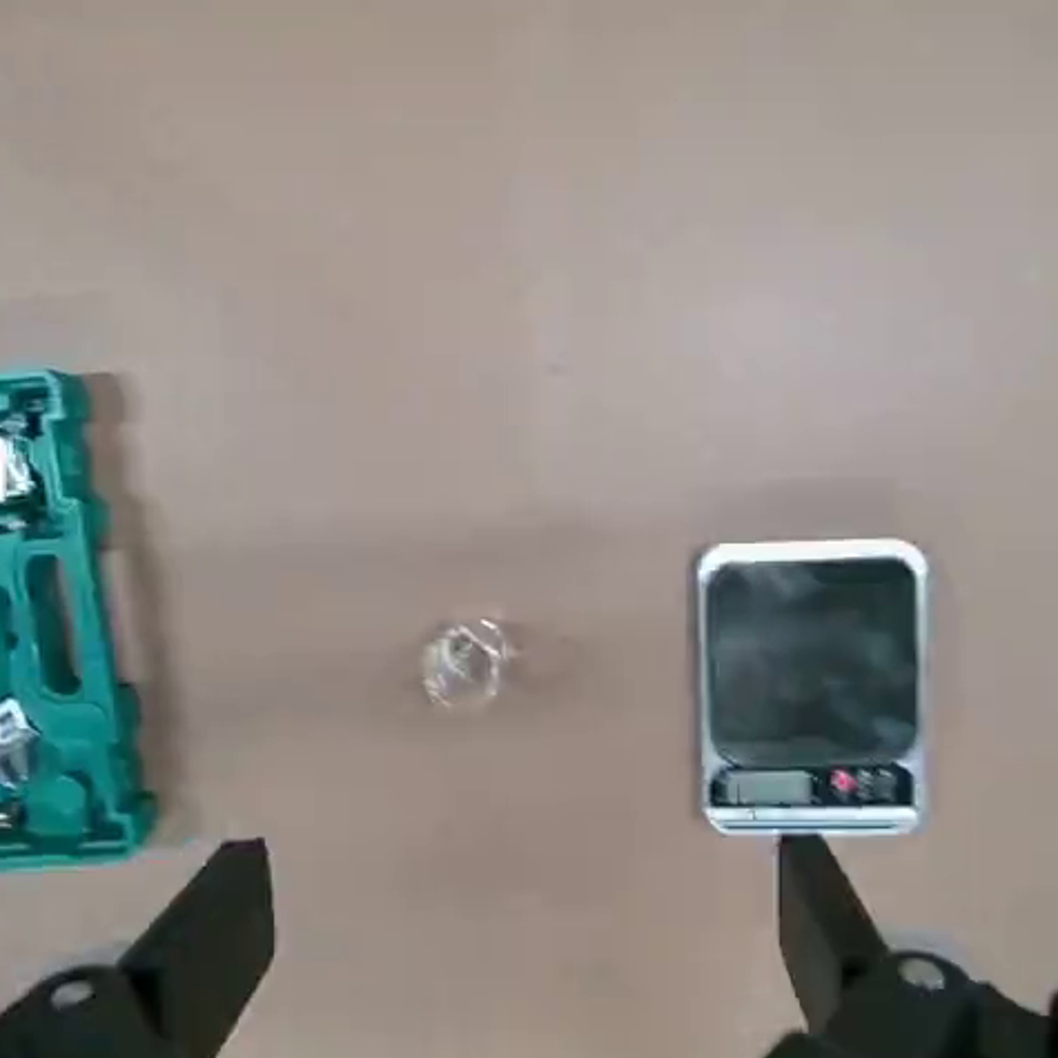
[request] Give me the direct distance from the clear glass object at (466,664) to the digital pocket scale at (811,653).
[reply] ~24 cm
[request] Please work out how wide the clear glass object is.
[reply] ~6 cm
